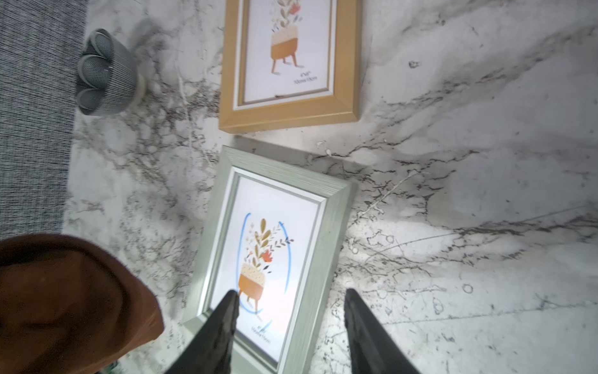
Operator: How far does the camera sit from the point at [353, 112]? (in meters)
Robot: 0.17
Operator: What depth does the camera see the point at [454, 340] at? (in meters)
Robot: 0.15
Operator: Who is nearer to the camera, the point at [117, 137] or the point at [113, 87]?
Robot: point at [113, 87]
